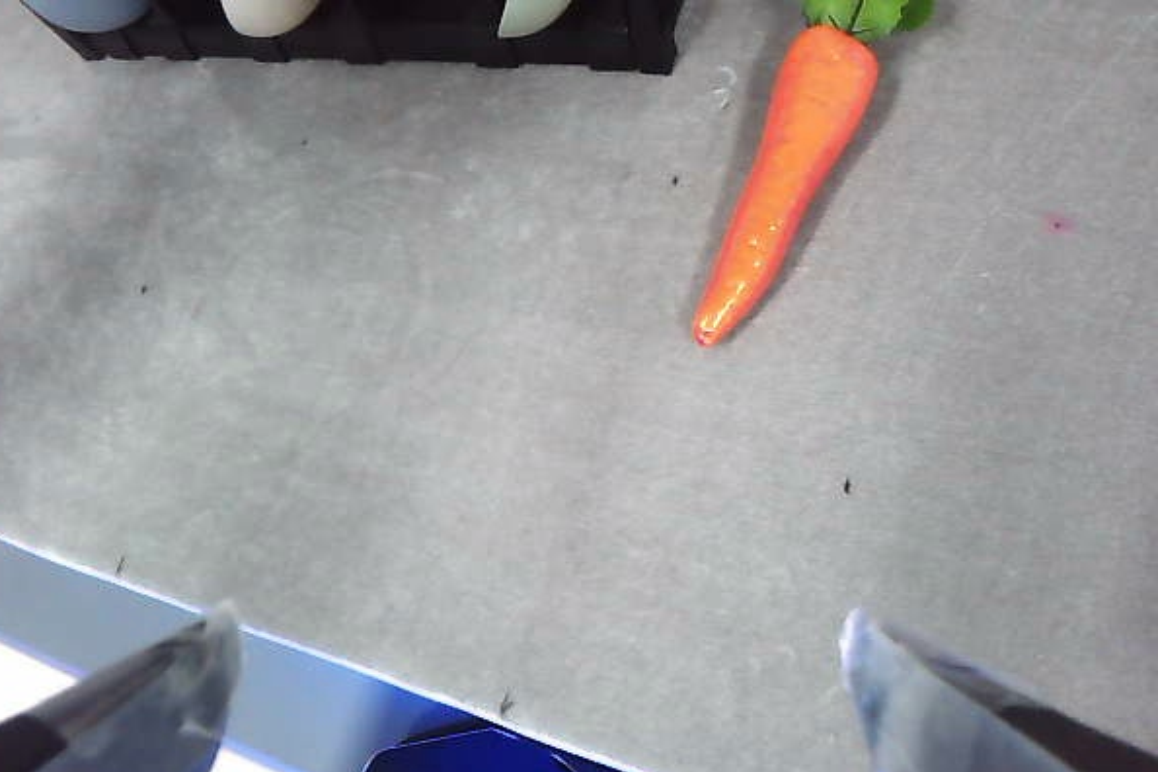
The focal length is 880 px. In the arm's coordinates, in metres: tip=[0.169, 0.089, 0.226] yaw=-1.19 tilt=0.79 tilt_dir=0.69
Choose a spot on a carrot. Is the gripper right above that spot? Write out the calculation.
Carrot: pixel (827, 78)
Spot straight below the gripper: (712, 741)
Offset right in the picture ≈ 0.065 m
Offset up in the picture ≈ 0.252 m
Picture right, in the arm's axes = (cos(yaw), sin(yaw)) = (cos(-1.19), sin(-1.19)) = (0.372, -0.928)
Picture up, in the arm's axes = (-sin(yaw), cos(yaw)) = (0.928, 0.372)
Move = offset right * picture right + offset up * picture up = 0.065 * (0.372, -0.928) + 0.252 * (0.928, 0.372) = (0.258, 0.033) m
Goal = tip + move = (0.169, 0.089) + (0.258, 0.033) = (0.427, 0.122) m
Length of the move = sqrt(0.258^2 + 0.033^2) = 0.260 m
Lined up (within 0.02 m)? 0.260 >= 0.02, so no
